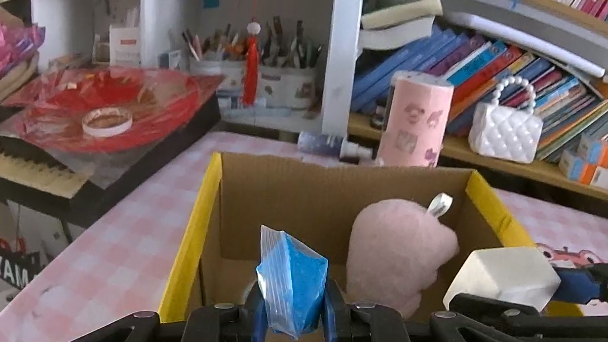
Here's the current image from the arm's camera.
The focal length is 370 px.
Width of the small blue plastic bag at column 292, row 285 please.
24 mm
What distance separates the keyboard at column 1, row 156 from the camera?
475 mm
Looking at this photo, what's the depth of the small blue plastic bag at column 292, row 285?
123 mm
